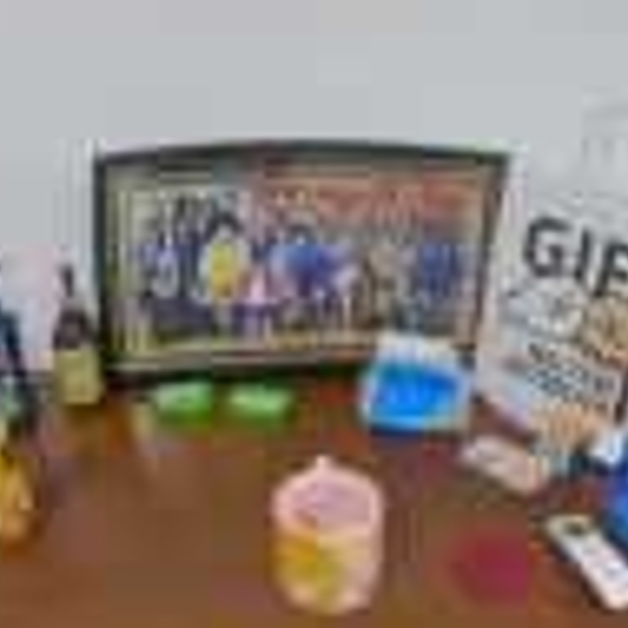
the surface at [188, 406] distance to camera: 78.9 cm
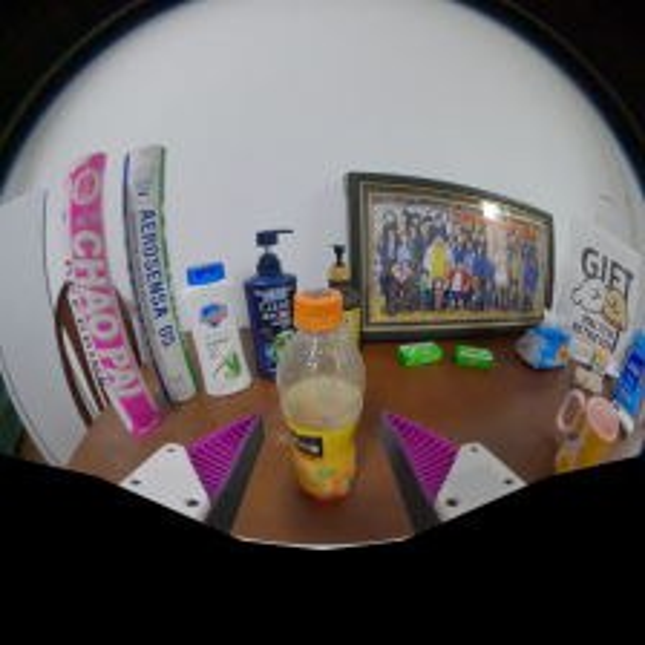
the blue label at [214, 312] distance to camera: 32.3 cm
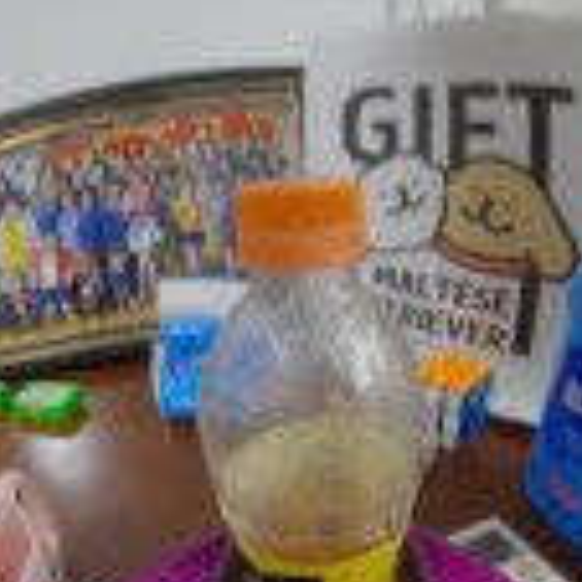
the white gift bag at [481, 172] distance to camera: 32.9 cm
